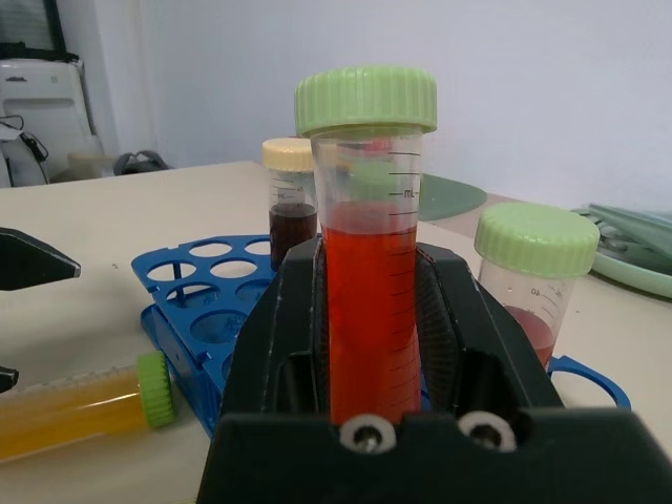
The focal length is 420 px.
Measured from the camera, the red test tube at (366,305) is 9.9 centimetres away.
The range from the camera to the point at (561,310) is 12.6 centimetres.
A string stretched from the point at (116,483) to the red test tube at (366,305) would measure 13.9 centimetres.
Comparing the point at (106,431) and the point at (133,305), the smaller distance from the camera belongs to the point at (106,431).
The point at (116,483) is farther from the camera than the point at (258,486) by 11.3 centimetres.
